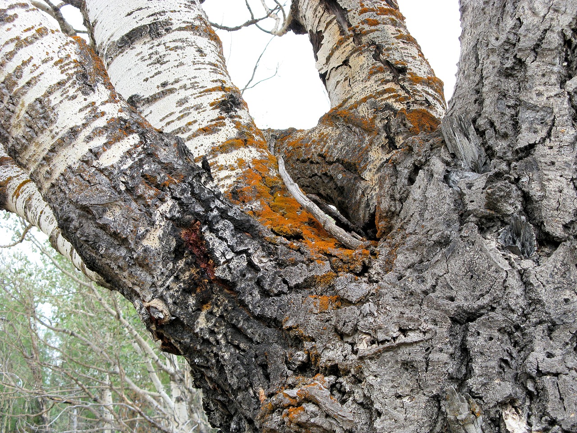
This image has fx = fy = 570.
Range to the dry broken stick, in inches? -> 45.4
